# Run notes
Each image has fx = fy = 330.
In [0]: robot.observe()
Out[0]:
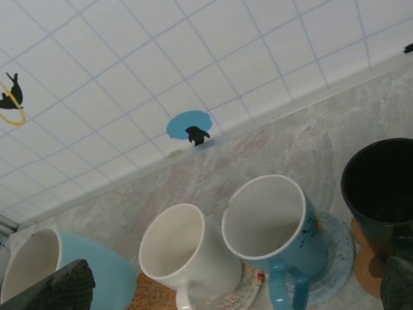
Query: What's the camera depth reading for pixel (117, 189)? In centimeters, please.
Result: 66.6 centimetres.
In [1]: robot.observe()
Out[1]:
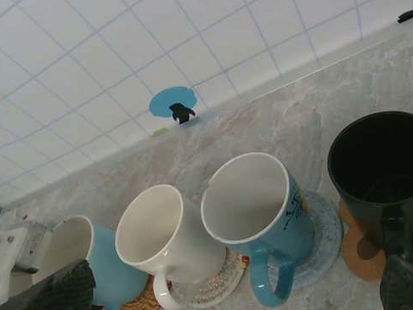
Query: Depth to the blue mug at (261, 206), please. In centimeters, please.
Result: 33.5 centimetres.
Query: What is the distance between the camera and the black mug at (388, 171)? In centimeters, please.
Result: 29.8 centimetres.
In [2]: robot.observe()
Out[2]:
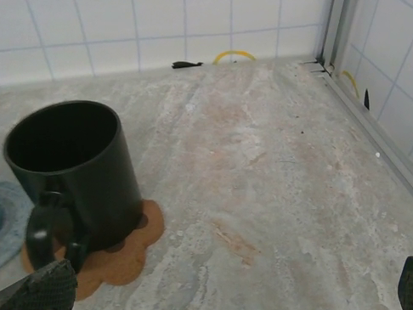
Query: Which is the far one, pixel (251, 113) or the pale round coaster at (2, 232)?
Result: Pixel (251, 113).
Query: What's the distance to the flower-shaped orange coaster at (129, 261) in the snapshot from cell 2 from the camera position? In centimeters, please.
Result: 27.4 centimetres.
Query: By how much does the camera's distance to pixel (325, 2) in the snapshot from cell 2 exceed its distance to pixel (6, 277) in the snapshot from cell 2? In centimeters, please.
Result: 23.5 centimetres.
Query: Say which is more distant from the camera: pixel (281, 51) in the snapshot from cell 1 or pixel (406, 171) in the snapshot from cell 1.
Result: Pixel (281, 51) in the snapshot from cell 1.
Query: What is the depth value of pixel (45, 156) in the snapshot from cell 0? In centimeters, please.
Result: 68.7 centimetres.
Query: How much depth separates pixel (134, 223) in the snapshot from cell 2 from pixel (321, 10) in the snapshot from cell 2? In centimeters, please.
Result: 22.8 centimetres.
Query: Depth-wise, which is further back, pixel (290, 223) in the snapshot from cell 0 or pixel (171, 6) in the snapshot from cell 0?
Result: Pixel (171, 6) in the snapshot from cell 0.
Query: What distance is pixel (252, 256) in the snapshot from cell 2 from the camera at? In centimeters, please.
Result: 27.9 centimetres.
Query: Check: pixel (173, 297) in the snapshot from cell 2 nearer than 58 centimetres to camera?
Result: Yes.
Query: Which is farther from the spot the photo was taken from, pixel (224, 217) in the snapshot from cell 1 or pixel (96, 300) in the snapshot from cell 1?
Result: Pixel (96, 300) in the snapshot from cell 1.
